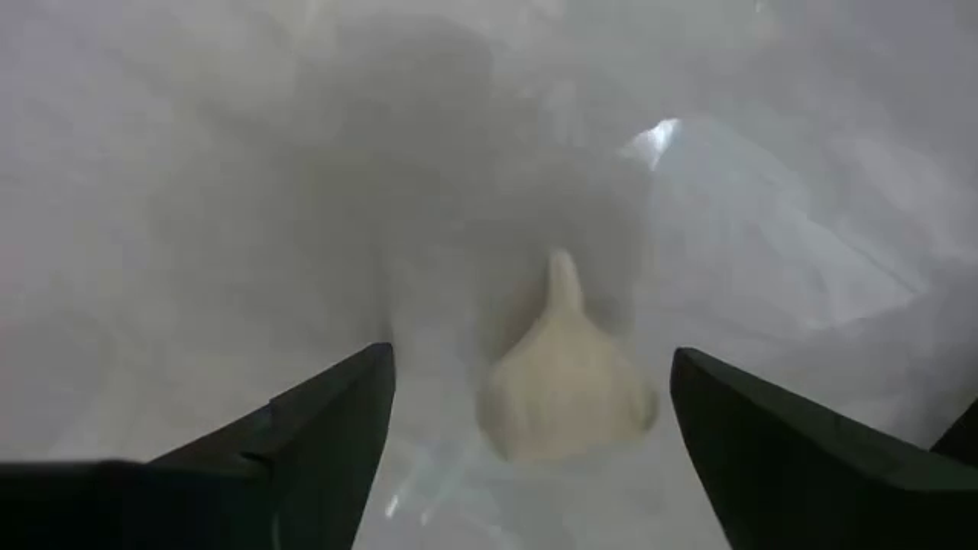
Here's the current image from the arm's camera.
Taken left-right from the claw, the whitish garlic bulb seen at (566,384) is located 0.4 cm to the right.
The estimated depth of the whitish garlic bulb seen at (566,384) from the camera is 9.5 cm.
